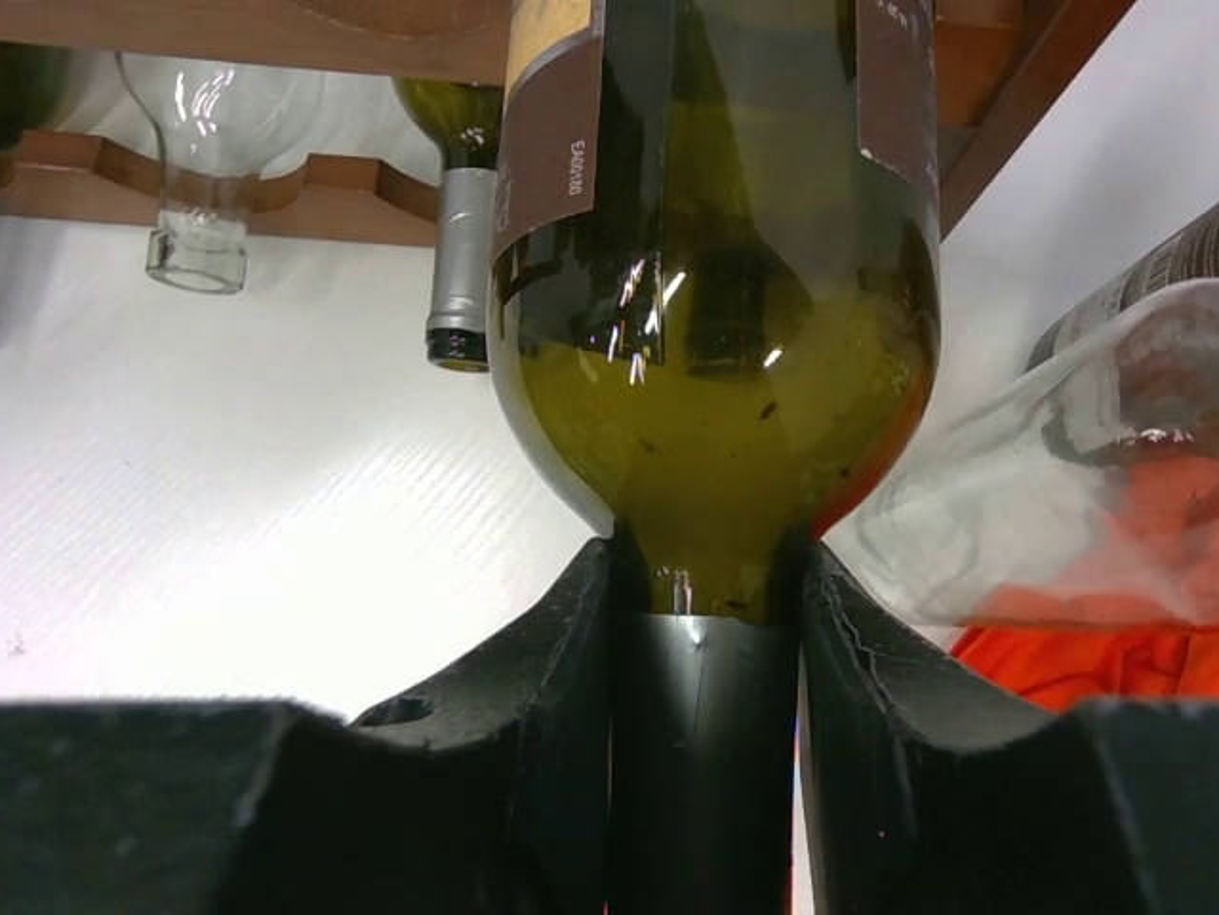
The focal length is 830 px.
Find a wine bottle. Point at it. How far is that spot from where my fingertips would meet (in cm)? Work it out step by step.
Where the fingertips would meet: pixel (710, 553), depth ~ 15.0 cm
Wine bottle: pixel (715, 309), depth ~ 10.9 cm
Forward = object depth - fingertip depth = 10.9 - 15.0 = -4.1 cm
Right of the fingertips ~ 0.1 cm
Down from the fingertips ~ -3.7 cm
Distance = sqrt(forward**2 + right**2 + down**2) = sqrt((-4.1)**2 + 0.1**2 + (-3.7)**2) = 5.5 cm
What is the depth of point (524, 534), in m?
0.315
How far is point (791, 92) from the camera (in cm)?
11.2
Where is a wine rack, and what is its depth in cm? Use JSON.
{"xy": [1018, 46], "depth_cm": 18.6}
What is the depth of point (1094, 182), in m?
0.366
